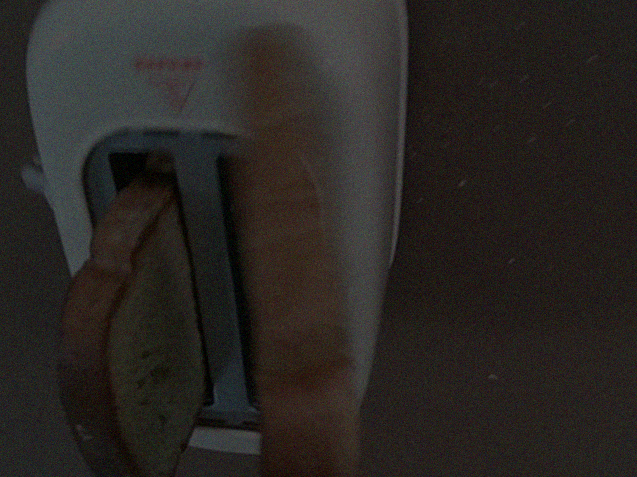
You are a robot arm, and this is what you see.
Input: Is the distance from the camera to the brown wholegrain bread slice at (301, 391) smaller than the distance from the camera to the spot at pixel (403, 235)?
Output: Yes
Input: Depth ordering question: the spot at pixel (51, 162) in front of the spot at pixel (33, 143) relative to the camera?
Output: Yes
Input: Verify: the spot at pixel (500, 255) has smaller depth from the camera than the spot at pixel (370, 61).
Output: No
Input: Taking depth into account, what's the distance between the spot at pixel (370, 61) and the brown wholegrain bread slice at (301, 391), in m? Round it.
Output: Roughly 0.15 m in a straight line.
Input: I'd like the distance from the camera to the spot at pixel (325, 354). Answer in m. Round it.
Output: 0.13 m or so.
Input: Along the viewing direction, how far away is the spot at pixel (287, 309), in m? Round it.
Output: Maybe 0.13 m.
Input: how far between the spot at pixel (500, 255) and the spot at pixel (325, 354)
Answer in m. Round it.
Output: It comes to 0.33 m.
